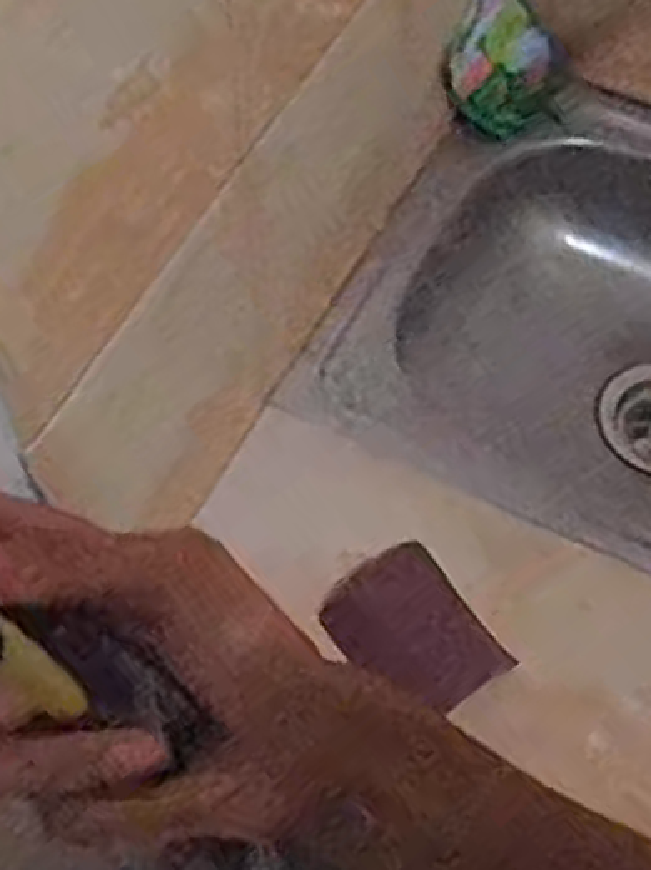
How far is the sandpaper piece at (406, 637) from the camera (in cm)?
73.5
